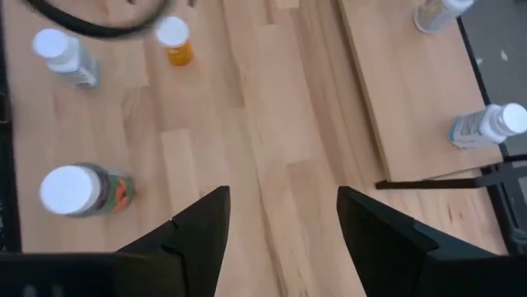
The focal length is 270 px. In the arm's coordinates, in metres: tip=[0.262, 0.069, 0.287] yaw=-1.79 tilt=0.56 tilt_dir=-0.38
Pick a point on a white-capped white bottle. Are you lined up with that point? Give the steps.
White-capped white bottle: pixel (58, 46)
Spot straight below the gripper: (248, 199)
Error right in the image: about -0.243 m
Error up in the image: about 0.183 m
Image right, in the arm's axes = (cos(yaw), sin(yaw)) = (cos(-1.79), sin(-1.79)) = (-0.217, -0.976)
Image up, in the arm's axes = (-sin(yaw), cos(yaw)) = (0.976, -0.217)
Move = error right * image right + error up * image up = -0.243 * (-0.217, -0.976) + 0.183 * (0.976, -0.217) = (0.231, 0.197) m
Target = tip + move = (0.262, 0.069) + (0.231, 0.197) = (0.493, 0.266) m
Distance to move = sqrt(0.231^2 + 0.197^2) = 0.304 m
Lined up (within 0.02 m)? 0.304 >= 0.02, so no
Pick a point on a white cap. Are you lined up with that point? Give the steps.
White cap: pixel (70, 186)
Spot straight below the gripper: (248, 199)
Error right in the image: about -0.190 m
Error up in the image: about 0.010 m
Image right, in the arm's axes = (cos(yaw), sin(yaw)) = (cos(-1.79), sin(-1.79)) = (-0.217, -0.976)
Image up, in the arm's axes = (-sin(yaw), cos(yaw)) = (0.976, -0.217)
Move = error right * image right + error up * image up = -0.190 * (-0.217, -0.976) + 0.010 * (0.976, -0.217) = (0.051, 0.183) m
Target = tip + move = (0.262, 0.069) + (0.051, 0.183) = (0.313, 0.252) m
Distance to move = sqrt(0.051^2 + 0.183^2) = 0.190 m
Lined up (within 0.02 m)? 0.190 >= 0.02, so no
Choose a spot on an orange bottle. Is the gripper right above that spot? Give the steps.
Orange bottle: pixel (173, 28)
Spot straight below the gripper: (248, 199)
Error right in the image: about -0.111 m
Error up in the image: about 0.230 m
Image right, in the arm's axes = (cos(yaw), sin(yaw)) = (cos(-1.79), sin(-1.79)) = (-0.217, -0.976)
Image up, in the arm's axes = (-sin(yaw), cos(yaw)) = (0.976, -0.217)
Move = error right * image right + error up * image up = -0.111 * (-0.217, -0.976) + 0.230 * (0.976, -0.217) = (0.249, 0.058) m
Target = tip + move = (0.262, 0.069) + (0.249, 0.058) = (0.511, 0.127) m
Distance to move = sqrt(0.249^2 + 0.058^2) = 0.256 m
Lined up (within 0.02 m)? 0.256 >= 0.02, so no
